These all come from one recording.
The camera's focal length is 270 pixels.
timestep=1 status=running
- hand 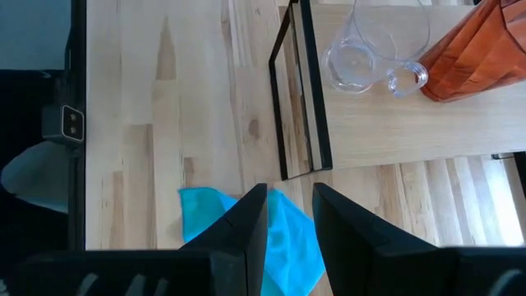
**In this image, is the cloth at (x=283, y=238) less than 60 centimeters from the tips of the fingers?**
Yes

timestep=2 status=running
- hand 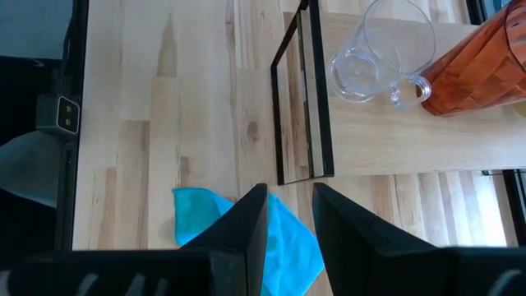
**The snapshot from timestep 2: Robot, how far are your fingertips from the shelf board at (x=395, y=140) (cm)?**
About 24.2 centimeters from the shelf board at (x=395, y=140).

